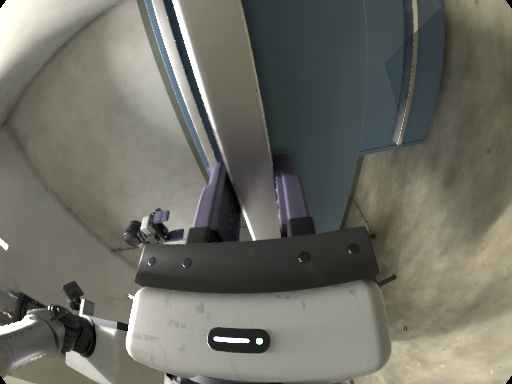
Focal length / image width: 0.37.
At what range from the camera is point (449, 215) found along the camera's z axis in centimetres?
53.6

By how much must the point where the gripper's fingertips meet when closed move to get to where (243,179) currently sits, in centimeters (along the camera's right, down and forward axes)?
(-0.7, 0.2, -3.0)

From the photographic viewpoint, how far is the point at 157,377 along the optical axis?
0.306m

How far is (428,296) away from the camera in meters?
0.652

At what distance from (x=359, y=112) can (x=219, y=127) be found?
0.340 ft

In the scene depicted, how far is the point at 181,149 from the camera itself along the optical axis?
3.342 feet

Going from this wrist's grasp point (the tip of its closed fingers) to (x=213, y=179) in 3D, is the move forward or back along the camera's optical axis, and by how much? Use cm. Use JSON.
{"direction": "back", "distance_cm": 2.3}

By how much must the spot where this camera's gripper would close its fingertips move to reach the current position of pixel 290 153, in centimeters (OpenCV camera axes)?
(2.5, -1.9, 0.4)

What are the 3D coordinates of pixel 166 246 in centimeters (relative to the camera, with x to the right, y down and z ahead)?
(-3.8, 2.3, 7.2)

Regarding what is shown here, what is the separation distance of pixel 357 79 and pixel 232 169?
4.01 inches

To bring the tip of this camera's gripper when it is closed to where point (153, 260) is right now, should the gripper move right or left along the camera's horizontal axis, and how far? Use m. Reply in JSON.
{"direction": "left", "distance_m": 0.043}

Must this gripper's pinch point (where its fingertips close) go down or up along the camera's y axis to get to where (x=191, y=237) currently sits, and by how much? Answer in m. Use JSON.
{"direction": "down", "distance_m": 0.029}

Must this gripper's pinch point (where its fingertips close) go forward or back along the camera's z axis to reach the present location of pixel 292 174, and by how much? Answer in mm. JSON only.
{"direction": "back", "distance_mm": 32}

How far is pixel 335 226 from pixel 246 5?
233mm

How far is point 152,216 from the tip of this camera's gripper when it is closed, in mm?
531

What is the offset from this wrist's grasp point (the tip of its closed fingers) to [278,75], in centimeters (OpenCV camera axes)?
(1.3, -5.8, -3.6)

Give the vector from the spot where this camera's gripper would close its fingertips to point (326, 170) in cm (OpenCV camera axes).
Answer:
(5.9, -0.9, 2.1)

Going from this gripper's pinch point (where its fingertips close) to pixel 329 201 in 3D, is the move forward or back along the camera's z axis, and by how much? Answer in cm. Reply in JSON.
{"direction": "forward", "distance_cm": 5.1}

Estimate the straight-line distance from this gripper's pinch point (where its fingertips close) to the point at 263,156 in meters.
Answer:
0.039

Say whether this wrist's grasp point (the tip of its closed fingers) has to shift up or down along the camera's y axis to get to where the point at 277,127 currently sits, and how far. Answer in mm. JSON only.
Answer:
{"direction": "up", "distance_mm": 33}
